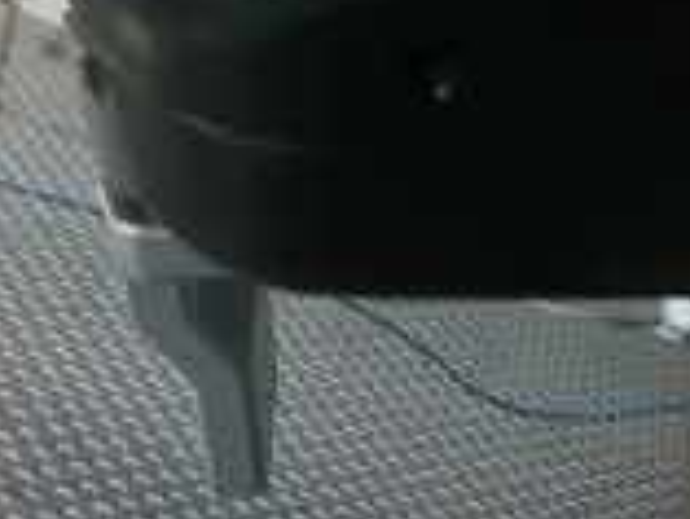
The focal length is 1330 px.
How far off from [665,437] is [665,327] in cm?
15.5

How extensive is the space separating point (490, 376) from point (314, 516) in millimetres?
216

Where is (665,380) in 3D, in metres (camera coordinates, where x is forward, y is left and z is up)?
(0.940, -0.229, -0.086)

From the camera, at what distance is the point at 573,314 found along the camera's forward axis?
38.31 inches

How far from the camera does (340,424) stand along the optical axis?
2.477ft

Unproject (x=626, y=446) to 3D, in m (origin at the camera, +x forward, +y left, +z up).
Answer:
(0.847, -0.181, -0.120)

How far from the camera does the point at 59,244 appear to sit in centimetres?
80.2

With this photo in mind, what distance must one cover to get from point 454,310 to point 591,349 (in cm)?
10.6

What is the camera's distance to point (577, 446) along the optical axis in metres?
0.825

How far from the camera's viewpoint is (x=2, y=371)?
0.689 m

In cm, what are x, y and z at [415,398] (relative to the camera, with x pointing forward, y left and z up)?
(80.5, -4.3, -8.4)

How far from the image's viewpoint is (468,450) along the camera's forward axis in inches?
30.66

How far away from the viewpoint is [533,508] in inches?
29.70

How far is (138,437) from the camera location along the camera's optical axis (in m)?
0.683

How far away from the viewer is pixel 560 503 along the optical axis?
0.767 metres

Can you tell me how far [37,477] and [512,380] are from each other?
345mm
